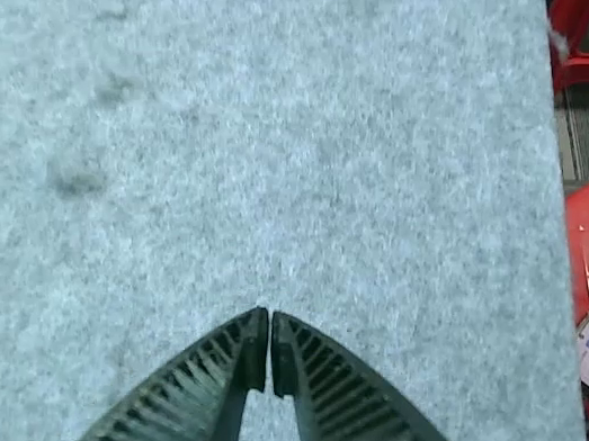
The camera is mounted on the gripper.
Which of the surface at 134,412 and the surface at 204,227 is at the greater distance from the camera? The surface at 204,227.
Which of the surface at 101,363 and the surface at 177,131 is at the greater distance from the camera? The surface at 177,131.
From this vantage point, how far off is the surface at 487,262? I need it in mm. Around 174 millimeters.
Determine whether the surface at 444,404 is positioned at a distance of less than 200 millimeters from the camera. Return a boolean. True
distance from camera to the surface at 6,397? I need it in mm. Around 167 millimeters.
